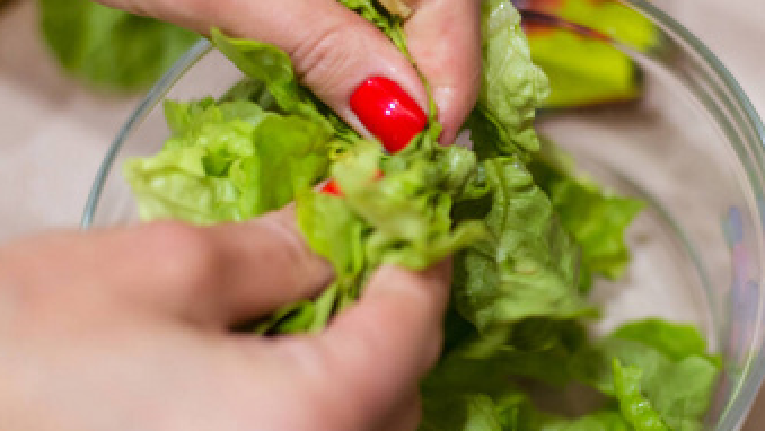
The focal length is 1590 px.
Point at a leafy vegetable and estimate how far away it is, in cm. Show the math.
Position in the image: (107, 39)
Opposite edges: (39, 12), (172, 64)
Size in pixels = √((172 − 39)² + (64 − 12)²) = 143 px
True size ≈ 8.0 cm
Distance from the camera = focal length × true size / size in pixels = 1590 × 8.0 / 143 = 89.0 cm
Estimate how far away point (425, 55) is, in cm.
65.7
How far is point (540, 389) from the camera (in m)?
0.80
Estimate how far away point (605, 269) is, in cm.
82.6
